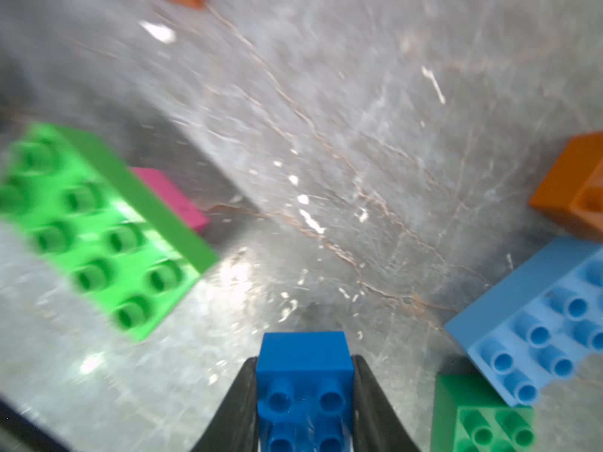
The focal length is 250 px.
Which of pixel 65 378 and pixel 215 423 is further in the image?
pixel 65 378

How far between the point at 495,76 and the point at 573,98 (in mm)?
33

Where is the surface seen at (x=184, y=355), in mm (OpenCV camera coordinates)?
(-58, 60, 127)

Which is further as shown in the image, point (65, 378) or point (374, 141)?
point (65, 378)

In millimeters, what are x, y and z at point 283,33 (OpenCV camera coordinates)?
(-8, -74, 104)

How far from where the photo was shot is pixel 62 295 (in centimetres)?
12.5

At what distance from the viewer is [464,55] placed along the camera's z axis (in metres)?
0.10

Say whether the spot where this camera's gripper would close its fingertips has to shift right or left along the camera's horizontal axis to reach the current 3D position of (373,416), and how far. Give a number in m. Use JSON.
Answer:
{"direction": "right", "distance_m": 0.017}

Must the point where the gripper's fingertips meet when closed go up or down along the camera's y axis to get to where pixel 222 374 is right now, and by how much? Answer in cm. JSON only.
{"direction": "down", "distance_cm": 1.9}

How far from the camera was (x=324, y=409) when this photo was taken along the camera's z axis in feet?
0.26

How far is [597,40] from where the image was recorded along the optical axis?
0.328ft

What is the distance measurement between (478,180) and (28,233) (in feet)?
0.54

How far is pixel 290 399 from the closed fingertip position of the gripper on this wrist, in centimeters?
1.7

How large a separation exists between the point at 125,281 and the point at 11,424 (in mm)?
144

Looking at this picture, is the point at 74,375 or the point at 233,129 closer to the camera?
the point at 233,129

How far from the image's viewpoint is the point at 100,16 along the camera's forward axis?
106 millimetres

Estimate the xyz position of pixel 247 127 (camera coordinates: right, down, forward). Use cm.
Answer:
(-2.4, -4.0, 11.0)

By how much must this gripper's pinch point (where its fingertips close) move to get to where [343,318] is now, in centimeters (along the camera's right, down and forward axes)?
(1.9, -0.9, 2.6)

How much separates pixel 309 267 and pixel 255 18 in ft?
0.33

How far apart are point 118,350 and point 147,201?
0.287 ft

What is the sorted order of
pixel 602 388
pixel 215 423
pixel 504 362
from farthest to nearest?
1. pixel 602 388
2. pixel 504 362
3. pixel 215 423

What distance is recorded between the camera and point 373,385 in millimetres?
77

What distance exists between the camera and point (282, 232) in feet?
0.38

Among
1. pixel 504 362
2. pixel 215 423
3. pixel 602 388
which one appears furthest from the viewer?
pixel 602 388

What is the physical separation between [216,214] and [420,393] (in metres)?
0.13

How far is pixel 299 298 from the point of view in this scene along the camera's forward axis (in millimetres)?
121

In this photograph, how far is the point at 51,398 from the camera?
134mm
